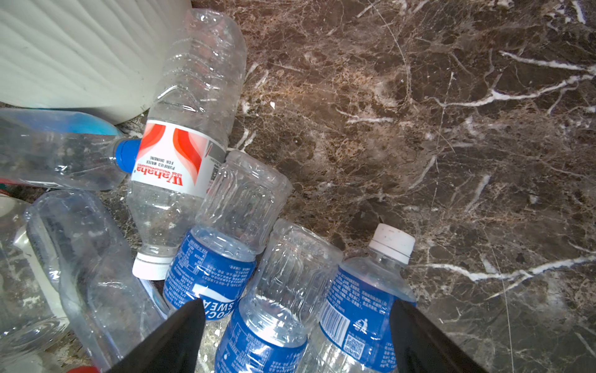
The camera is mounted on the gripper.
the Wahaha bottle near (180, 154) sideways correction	Left 9 cm
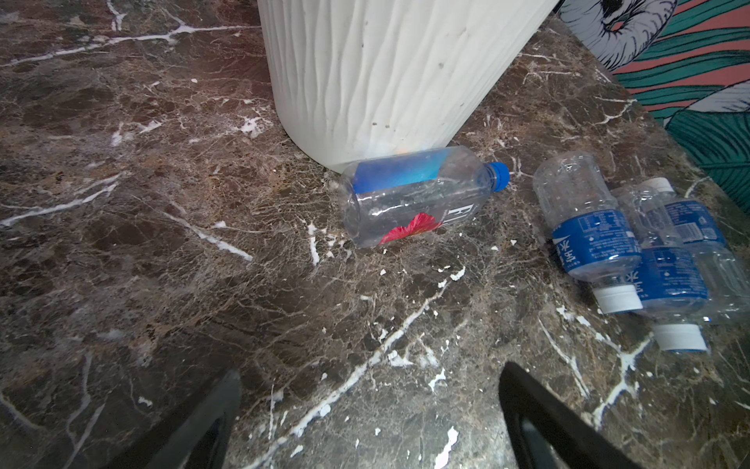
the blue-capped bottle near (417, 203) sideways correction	Right 4 cm
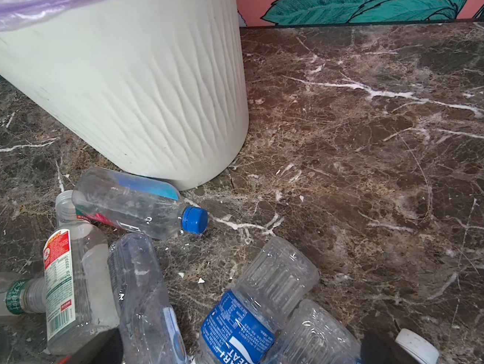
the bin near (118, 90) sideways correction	Left 10 cm
